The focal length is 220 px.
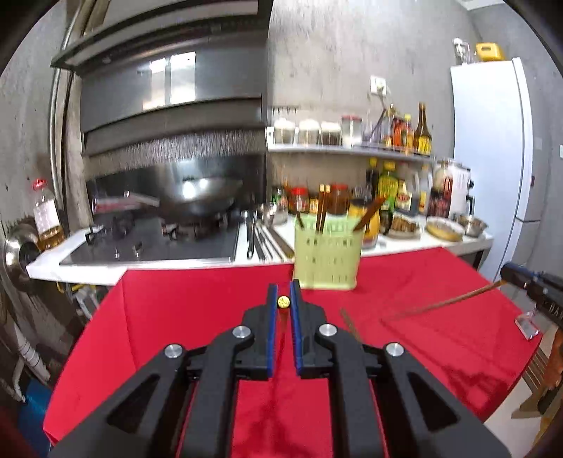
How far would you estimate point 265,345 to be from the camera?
76 mm

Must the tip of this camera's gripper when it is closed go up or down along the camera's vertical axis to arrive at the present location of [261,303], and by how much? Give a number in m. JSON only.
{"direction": "down", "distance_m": 0.093}

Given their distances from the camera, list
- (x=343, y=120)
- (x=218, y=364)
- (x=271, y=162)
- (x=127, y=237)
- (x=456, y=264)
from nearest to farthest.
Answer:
1. (x=218, y=364)
2. (x=456, y=264)
3. (x=127, y=237)
4. (x=343, y=120)
5. (x=271, y=162)

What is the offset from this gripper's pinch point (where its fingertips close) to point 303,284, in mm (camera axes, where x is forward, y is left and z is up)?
(325, -49, -66)

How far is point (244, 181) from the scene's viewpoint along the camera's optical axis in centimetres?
88.2

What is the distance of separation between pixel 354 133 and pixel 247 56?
529mm

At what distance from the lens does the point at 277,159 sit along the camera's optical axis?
0.864m

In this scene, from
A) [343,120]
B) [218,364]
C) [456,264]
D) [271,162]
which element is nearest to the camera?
[218,364]

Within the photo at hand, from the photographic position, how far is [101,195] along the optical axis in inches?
31.12

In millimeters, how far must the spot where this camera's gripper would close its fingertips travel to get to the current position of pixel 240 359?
64

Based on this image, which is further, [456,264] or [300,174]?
[300,174]

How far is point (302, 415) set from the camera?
201mm

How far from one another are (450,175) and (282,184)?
0.779 m

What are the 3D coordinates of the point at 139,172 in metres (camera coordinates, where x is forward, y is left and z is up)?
(0.792, 0.631, 0.289)

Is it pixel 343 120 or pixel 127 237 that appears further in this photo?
pixel 343 120

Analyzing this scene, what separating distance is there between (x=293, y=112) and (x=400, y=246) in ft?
2.171

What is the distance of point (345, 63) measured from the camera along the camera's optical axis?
0.706 m

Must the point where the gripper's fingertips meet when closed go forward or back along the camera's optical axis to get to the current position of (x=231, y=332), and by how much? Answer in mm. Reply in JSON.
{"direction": "back", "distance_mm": 52}

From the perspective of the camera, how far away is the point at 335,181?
929 mm

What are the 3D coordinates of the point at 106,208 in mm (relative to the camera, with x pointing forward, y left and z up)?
(399, 423, 71)

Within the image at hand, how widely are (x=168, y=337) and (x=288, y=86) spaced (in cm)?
93.0

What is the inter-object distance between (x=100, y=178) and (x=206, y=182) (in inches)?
23.10

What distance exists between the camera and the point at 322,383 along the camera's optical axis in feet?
0.803

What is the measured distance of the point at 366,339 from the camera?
1.025 feet

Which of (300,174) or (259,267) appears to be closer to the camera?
(259,267)

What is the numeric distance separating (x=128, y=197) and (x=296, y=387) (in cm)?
54.4

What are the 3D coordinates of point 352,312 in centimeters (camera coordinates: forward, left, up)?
(37.7, -13.6, -14.1)
